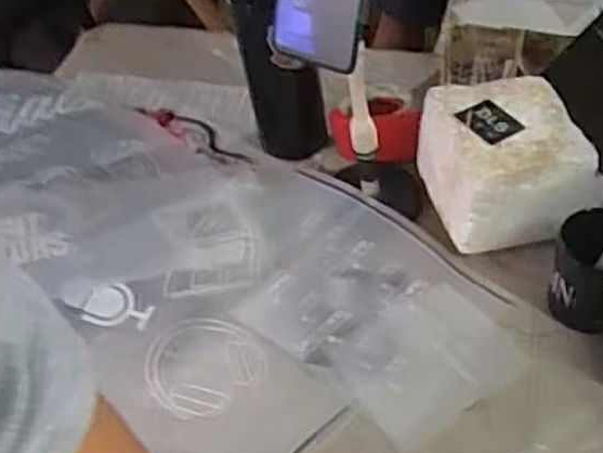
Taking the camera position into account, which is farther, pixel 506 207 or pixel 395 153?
pixel 395 153

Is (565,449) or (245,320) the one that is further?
(245,320)

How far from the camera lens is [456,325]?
29.58 inches

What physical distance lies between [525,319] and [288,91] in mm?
410

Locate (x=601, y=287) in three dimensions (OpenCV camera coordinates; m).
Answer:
(0.279, 0.057, 0.681)

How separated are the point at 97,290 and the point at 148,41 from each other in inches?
18.82

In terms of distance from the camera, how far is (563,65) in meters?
0.838

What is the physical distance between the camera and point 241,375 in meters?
0.742

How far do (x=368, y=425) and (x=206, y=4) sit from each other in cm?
198.2

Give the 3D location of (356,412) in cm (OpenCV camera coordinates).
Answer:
(5.2, 16.8, 70.3)

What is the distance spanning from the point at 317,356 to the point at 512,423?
192 mm

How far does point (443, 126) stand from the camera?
778mm

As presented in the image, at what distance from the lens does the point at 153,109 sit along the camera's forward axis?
1.052 m

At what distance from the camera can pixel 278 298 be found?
2.583 ft

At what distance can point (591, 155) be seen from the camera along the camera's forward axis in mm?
727

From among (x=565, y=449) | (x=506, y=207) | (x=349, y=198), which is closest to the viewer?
(x=565, y=449)

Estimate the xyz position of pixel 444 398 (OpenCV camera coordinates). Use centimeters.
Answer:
(13.2, 15.9, 70.1)

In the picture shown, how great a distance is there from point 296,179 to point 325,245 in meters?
0.114

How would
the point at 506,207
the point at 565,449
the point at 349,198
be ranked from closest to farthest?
1. the point at 565,449
2. the point at 506,207
3. the point at 349,198

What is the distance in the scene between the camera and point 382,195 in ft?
2.842

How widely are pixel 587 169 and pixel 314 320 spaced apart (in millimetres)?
305

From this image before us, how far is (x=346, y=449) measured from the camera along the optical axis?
2.229 ft

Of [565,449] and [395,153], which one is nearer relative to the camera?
[565,449]
